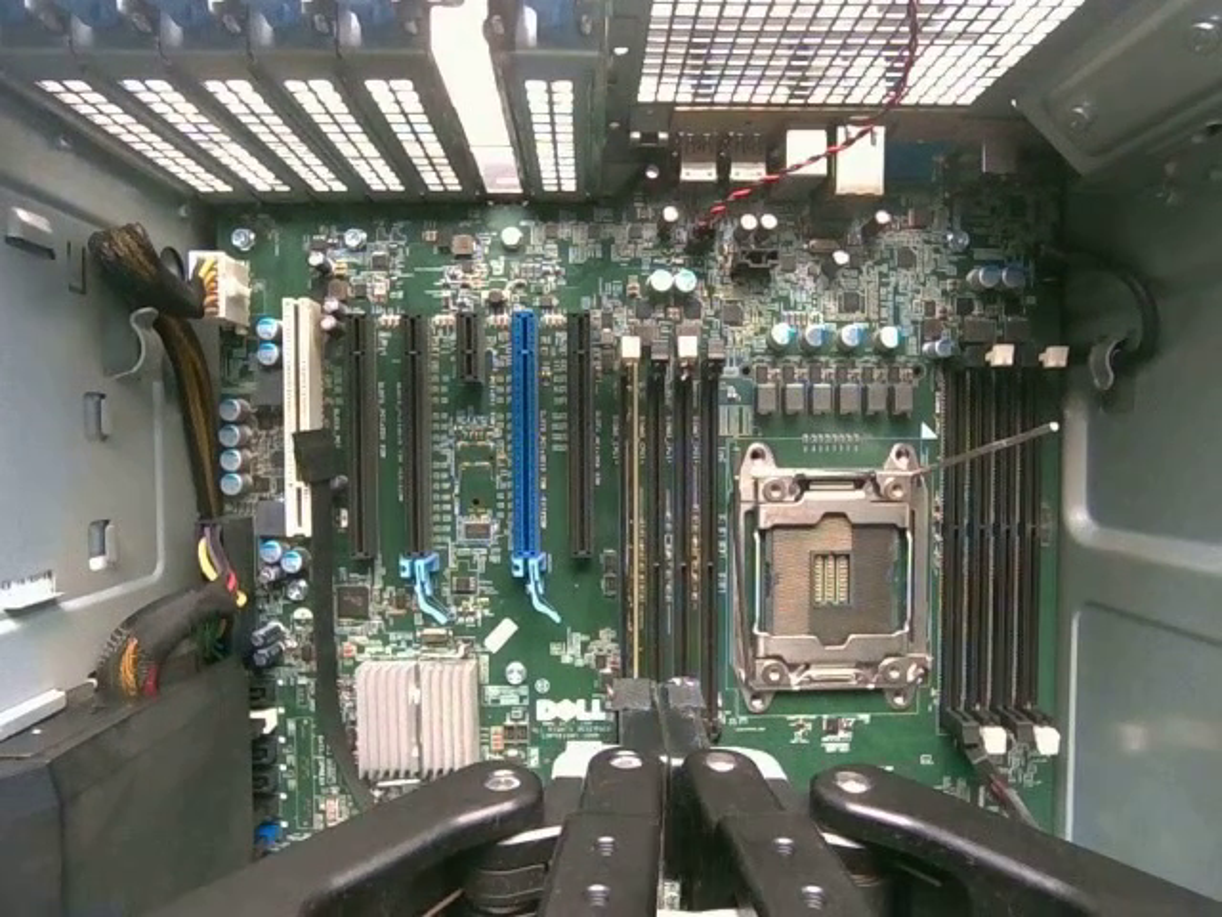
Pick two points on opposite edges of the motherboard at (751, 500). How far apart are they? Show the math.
True size ~ 31.7 cm
Edges: (236, 511), (1057, 495)
Apparent size = sqrt((1057 - 236)**2 + (511 - 495)**2) = 821 px
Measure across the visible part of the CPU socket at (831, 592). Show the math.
True size ~ 8.3 cm
Edges: (831, 470), (831, 688)
Apparent size = 688 - 470 = 218 px
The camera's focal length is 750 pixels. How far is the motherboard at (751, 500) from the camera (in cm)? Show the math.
Distance from the camera = focal length * true size / apparent size = 750 * 31.7 / 821 = 29.0 cm
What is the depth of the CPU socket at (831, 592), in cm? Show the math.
Distance from the camera = focal length * true size / apparent size = 750 * 8.3 / 218 = 28.6 cm
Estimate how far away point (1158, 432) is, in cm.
25.0
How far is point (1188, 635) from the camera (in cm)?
23.3
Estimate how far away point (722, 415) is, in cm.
28.7
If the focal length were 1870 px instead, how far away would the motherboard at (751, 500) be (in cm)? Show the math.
Distance from the camera = focal length * true size / apparent size = 1870 * 31.7 / 821 = 72.2 cm
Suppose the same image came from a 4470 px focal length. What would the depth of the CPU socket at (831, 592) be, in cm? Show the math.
Distance from the camera = focal length * true size / apparent size = 4470 * 8.3 / 218 = 170.2 cm
